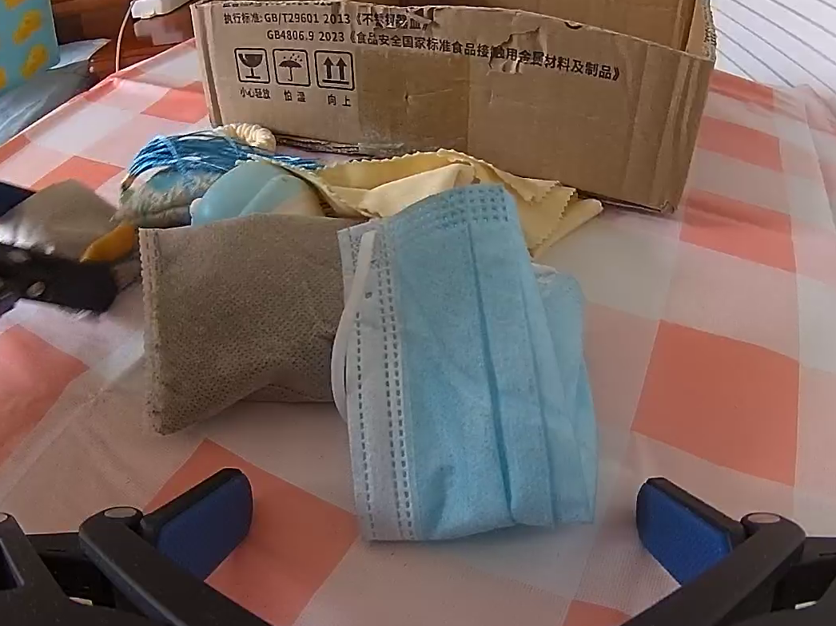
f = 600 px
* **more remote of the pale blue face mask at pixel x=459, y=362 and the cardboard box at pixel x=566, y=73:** the cardboard box
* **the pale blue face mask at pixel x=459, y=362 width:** 6.2 cm
